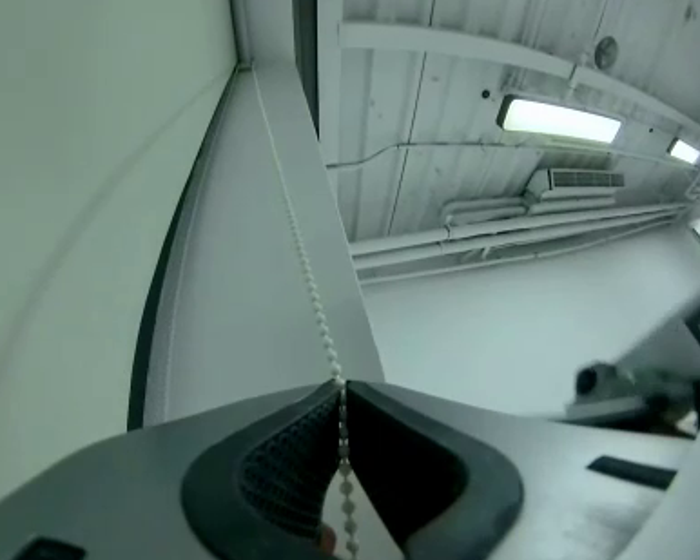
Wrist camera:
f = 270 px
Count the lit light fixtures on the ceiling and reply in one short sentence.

There are two lit light fixtures on the ceiling.

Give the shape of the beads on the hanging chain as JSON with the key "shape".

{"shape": "round"}

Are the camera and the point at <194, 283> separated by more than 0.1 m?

yes

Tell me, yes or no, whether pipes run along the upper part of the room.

Yes, pipes run there.

